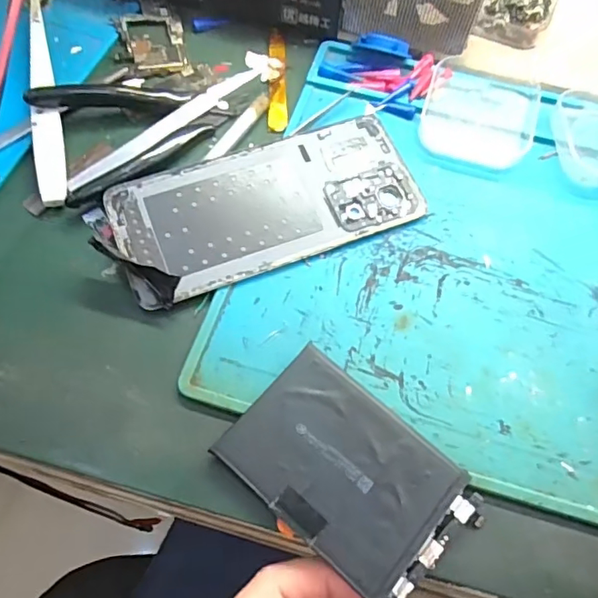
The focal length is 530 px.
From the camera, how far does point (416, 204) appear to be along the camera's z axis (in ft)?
0.930

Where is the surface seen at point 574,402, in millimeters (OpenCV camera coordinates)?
(125, 47, 240)

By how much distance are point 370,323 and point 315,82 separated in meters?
0.163

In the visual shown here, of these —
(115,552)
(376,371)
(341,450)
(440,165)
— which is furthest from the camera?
(115,552)

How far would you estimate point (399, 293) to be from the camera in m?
0.262

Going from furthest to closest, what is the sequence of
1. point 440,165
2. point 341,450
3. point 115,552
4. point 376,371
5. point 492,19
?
1. point 115,552
2. point 492,19
3. point 440,165
4. point 376,371
5. point 341,450

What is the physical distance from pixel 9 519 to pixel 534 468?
36.58 inches

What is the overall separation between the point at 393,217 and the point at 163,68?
0.568 ft

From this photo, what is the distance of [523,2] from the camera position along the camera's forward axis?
0.355 meters

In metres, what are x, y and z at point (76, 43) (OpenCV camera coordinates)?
(-0.140, -0.160, 0.330)

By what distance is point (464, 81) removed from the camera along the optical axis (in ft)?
1.072

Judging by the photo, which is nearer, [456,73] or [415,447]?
[415,447]

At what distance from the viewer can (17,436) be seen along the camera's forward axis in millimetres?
223

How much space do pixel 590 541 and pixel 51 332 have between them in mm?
251

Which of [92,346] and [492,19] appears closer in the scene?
[92,346]

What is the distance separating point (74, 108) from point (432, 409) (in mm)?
253

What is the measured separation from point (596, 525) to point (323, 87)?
0.268 meters

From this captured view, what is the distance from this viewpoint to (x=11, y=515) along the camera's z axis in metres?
0.882

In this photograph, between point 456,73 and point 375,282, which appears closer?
point 375,282

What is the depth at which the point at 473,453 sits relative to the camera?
227 mm

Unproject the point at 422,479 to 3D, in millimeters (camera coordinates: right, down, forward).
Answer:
(50, 74, 216)

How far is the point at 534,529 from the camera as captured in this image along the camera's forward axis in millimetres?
215

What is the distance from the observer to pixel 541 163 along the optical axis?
0.305 m
